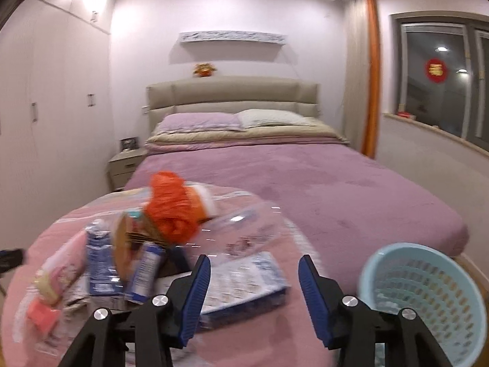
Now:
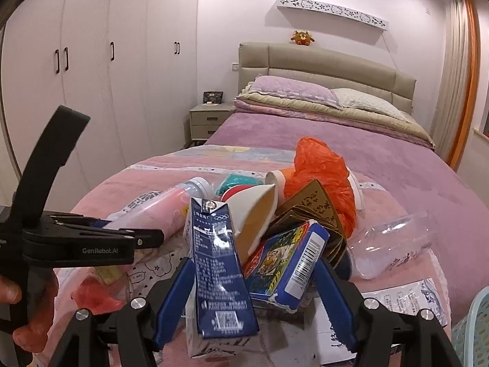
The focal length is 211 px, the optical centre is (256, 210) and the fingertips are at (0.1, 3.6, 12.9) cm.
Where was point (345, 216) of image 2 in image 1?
[184, 222]
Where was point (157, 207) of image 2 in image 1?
[70, 243]
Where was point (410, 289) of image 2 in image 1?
[240, 263]
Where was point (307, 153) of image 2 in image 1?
[154, 186]
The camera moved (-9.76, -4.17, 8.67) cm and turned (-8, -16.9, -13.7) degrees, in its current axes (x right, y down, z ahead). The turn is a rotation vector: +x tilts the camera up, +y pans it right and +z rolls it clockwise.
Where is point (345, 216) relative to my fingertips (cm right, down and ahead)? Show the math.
In image 1: (184, 222)
Lens distortion: too large to triangulate
Estimated depth ≈ 19.1 cm
Right of the camera ≈ 8.6 cm
Down from the camera ≈ 0.6 cm
From the fingertips = (right, down, depth) - fingertips = (8.6, 0.6, 19.1) - (0.1, 3.6, 12.9) = (8.5, -3.0, 6.2) cm
Between the fingers? no
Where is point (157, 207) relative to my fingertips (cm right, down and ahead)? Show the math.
In image 1: (70, 243)
Lens distortion: too large to triangulate
Estimated depth ≈ 20.2 cm
Right of the camera ≈ -10.4 cm
Down from the camera ≈ -0.3 cm
From the fingertips = (right, down, depth) - fingertips = (-10.4, -0.3, 20.2) - (0.1, 3.6, 12.9) = (-10.5, -3.9, 7.3) cm
Between the fingers? no
